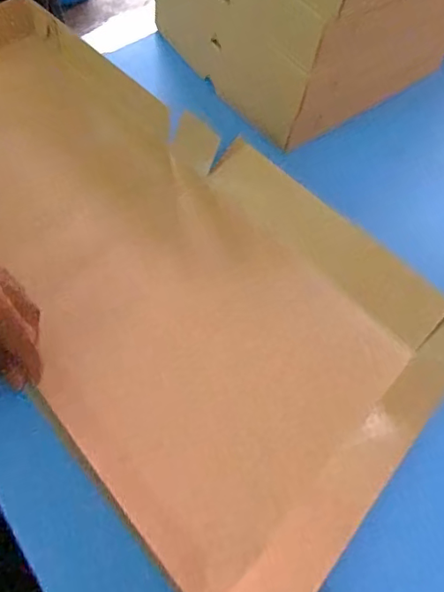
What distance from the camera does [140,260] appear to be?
1.492 feet

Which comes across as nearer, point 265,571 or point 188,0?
point 265,571

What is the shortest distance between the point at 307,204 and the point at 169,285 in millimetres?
132

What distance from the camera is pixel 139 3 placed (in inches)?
68.06

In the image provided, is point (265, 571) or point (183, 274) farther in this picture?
point (183, 274)

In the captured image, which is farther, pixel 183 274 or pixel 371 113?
pixel 371 113

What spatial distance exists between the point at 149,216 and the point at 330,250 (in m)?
0.155

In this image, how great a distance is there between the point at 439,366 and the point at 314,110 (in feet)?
0.761

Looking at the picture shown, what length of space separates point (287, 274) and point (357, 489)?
152 mm

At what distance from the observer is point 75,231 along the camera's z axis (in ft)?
1.543

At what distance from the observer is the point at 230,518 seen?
38.8cm

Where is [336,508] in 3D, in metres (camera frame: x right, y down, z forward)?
(0.071, 0.123, 0.387)

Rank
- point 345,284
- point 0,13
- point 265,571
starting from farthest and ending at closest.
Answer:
point 0,13
point 345,284
point 265,571

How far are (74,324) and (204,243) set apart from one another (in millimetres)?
121

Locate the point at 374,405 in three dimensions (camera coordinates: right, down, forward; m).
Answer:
(0.106, 0.068, 0.415)

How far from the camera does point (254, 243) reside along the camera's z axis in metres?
0.456

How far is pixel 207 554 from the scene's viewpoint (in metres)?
0.380

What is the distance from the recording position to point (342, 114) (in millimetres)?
502

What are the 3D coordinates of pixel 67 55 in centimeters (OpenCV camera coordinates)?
(-15.5, -24.1, 49.6)

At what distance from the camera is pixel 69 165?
0.490 m

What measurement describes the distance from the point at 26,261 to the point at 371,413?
297mm

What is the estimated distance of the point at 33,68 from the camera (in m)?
0.506

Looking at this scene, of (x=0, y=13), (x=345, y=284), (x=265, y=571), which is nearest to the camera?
(x=265, y=571)
